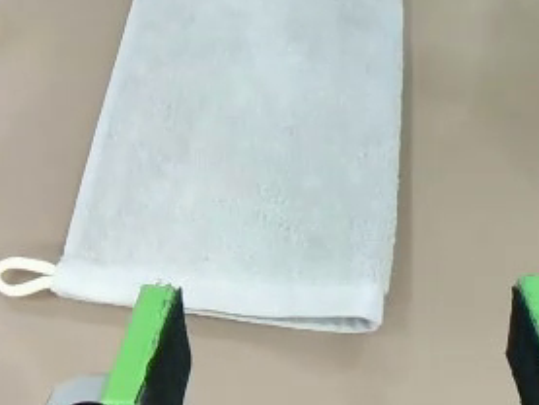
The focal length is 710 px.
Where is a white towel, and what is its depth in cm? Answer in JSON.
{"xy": [240, 182], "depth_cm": 39.1}
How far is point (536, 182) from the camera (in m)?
0.413
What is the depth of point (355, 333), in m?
0.355
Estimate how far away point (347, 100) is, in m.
0.427
